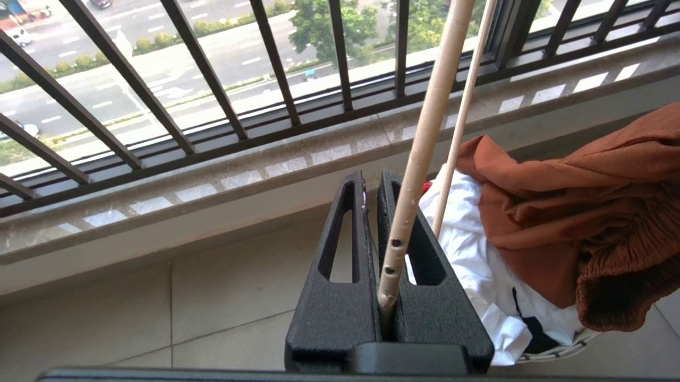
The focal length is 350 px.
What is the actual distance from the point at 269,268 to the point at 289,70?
546mm

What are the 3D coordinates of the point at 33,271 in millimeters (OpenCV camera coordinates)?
(-800, 204, 897)

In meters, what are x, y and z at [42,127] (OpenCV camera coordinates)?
(-0.606, -0.135, 0.701)

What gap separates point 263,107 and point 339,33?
0.883 feet

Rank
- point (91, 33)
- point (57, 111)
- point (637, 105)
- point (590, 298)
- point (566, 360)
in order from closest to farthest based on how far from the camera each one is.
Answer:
1. point (590, 298)
2. point (91, 33)
3. point (57, 111)
4. point (566, 360)
5. point (637, 105)

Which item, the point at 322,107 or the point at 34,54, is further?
the point at 322,107

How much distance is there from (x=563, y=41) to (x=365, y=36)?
506 mm

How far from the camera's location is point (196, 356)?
894 millimetres

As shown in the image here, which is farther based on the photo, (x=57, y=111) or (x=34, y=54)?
(x=57, y=111)

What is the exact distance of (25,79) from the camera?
1.980ft

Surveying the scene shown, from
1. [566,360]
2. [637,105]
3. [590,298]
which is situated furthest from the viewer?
[637,105]

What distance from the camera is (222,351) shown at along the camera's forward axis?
2.931 feet

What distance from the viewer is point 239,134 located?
2.566 ft

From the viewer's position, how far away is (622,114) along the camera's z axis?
1.00 meters

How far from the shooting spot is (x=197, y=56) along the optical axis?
60.7 centimetres

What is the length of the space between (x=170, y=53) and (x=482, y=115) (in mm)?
682

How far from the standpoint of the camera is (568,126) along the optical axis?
97.6 cm

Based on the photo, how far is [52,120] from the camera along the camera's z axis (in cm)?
68.9

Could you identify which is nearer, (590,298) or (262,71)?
(590,298)

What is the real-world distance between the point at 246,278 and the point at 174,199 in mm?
306

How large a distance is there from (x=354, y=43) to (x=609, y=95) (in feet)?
2.32

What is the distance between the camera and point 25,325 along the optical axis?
976mm

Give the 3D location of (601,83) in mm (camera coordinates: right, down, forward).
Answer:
(633, -268, 835)
